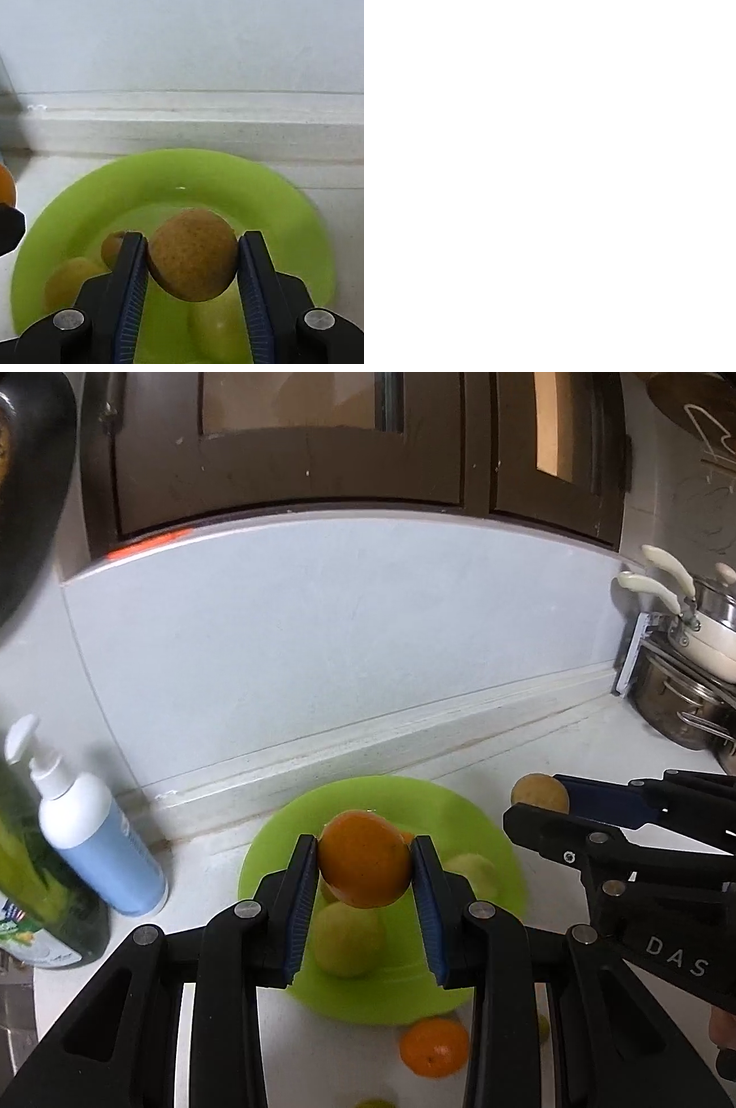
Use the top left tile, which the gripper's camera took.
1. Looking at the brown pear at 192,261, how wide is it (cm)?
The brown pear at 192,261: about 2.5 centimetres.
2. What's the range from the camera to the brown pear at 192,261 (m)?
Approximately 0.106 metres.
